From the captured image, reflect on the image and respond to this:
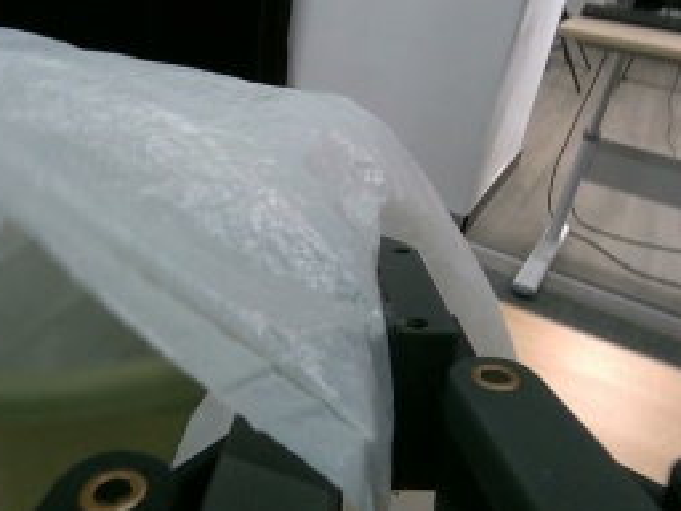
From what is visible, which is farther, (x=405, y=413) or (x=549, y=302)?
(x=549, y=302)

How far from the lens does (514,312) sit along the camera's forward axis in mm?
532

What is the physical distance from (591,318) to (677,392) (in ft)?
4.10

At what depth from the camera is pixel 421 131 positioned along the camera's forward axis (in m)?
1.87

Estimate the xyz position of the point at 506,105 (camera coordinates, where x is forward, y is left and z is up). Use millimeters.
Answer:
(1884, -532, 485)

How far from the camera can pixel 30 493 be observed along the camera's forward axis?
0.522 ft

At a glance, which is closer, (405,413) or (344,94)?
(405,413)

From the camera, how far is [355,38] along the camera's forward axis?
1.82m

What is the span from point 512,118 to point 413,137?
42.3 cm

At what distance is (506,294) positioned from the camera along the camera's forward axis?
5.508 feet

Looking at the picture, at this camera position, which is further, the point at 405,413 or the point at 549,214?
the point at 549,214

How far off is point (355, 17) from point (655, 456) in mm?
1650

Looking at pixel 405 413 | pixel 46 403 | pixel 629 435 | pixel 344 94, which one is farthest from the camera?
pixel 344 94

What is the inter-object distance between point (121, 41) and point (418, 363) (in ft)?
5.18

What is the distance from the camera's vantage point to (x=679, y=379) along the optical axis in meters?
0.49

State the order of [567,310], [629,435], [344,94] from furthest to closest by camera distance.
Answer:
[344,94], [567,310], [629,435]

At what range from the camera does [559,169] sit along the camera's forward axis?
2539 mm

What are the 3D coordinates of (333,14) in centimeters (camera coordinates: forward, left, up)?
(181.9, 2.3, 76.2)

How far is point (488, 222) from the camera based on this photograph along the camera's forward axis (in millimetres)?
2038

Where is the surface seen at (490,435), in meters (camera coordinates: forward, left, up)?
(0.062, -0.016, -0.019)

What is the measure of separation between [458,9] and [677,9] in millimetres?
588

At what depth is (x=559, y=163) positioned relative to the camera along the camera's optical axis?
2.60 metres

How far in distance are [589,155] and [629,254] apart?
443mm
